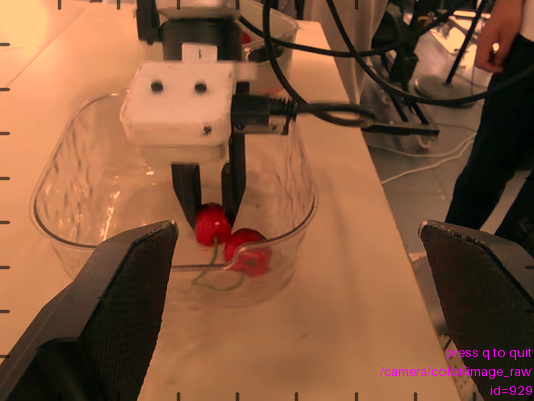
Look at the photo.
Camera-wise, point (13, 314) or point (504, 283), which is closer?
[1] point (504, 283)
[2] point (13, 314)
1
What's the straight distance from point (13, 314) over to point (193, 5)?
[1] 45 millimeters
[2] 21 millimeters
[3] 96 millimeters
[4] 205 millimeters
4
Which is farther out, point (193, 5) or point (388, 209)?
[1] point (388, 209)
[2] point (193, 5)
1
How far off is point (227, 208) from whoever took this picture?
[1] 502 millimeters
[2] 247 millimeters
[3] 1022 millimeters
2
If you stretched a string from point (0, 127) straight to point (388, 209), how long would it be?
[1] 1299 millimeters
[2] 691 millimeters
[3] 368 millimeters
3
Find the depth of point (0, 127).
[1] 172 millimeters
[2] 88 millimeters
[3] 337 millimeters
3
